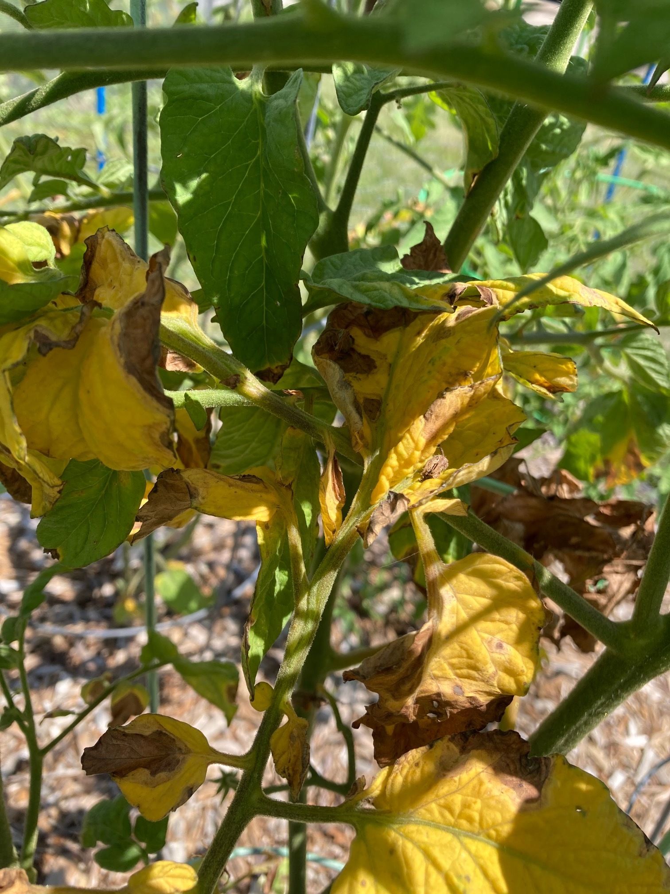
What is the maximum extent of the green leaflet located at (x=241, y=205), in mm?
Answer:
Approximately 86 mm
Depth estimate for the brown leaf spot located at (x=132, y=754), please. (Unit: mm)
Answer:
Approximately 296 mm
I'd like to know the width of the green stem located at (x=248, y=383). (Unit: mm)
Answer:
Approximately 6 mm
What's the z-distance of the green leaflet located at (x=241, y=205) from the camera, in mm?
Answer:
Approximately 305 mm
distance from camera to the green stem located at (x=248, y=383), in mm?
Answer:
Approximately 286 mm
Straight-line distance, the brown leaf spot located at (x=132, y=754) to the green stem located at (x=248, y=383), in mm?
Answer:
Approximately 103 mm
